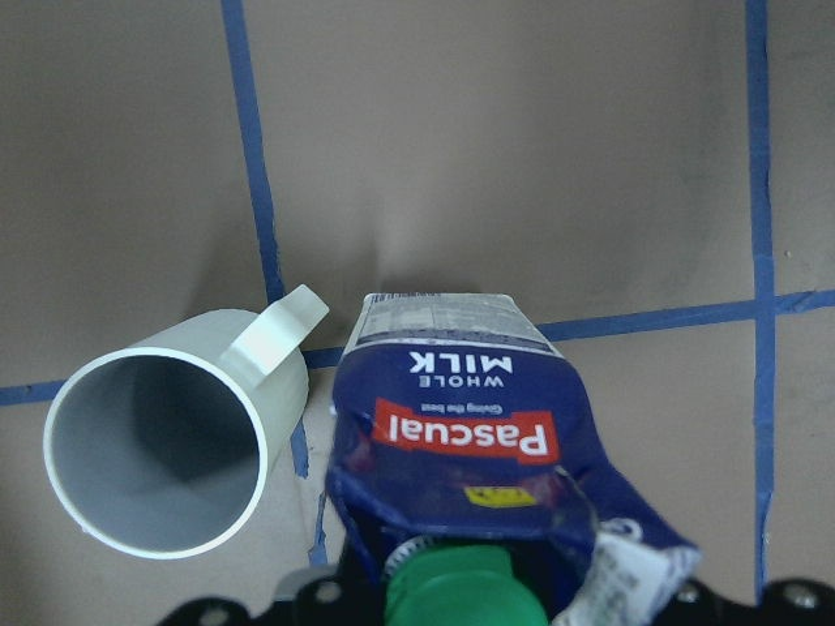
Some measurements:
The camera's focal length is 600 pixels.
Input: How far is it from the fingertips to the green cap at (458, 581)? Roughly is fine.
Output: It measures 5 centimetres.
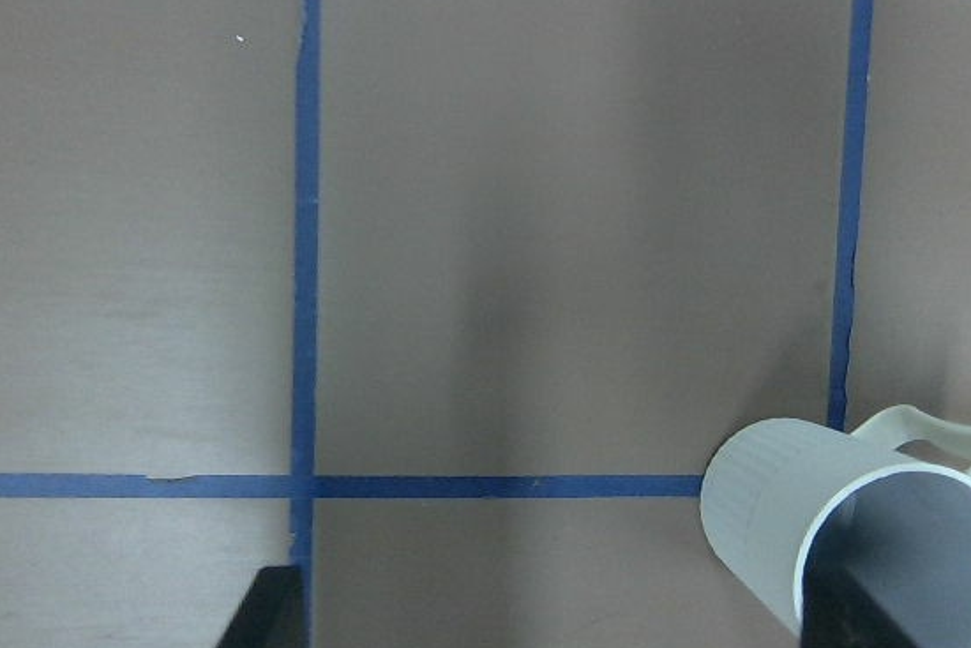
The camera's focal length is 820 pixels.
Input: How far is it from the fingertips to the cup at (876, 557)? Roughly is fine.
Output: It measures 29 centimetres.
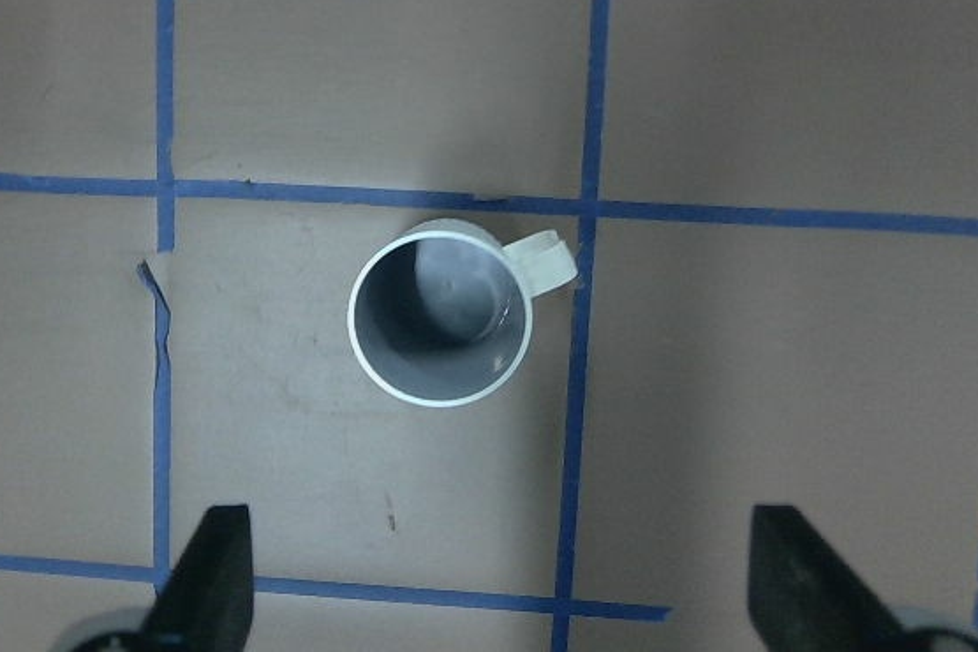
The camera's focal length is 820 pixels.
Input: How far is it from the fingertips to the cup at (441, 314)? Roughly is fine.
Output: It measures 25 centimetres.
